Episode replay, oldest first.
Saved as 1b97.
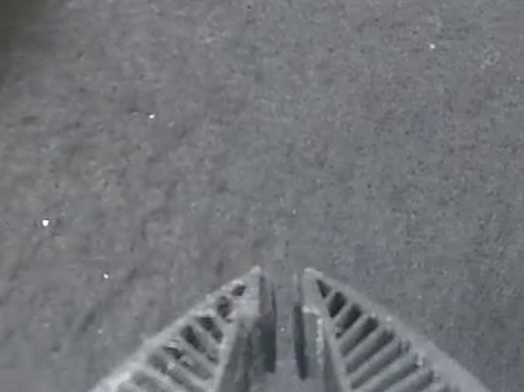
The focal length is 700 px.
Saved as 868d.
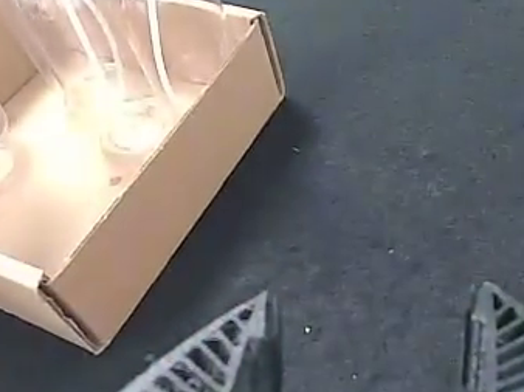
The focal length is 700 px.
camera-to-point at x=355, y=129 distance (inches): 12.0
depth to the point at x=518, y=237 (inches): 9.9
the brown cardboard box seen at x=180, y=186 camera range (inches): 11.0
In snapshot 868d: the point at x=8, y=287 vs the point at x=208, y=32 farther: point at x=208, y=32
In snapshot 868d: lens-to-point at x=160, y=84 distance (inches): 12.4
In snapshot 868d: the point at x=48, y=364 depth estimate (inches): 10.7
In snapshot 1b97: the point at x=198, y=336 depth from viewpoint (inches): 4.7
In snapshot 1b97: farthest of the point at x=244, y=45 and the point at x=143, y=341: point at x=244, y=45
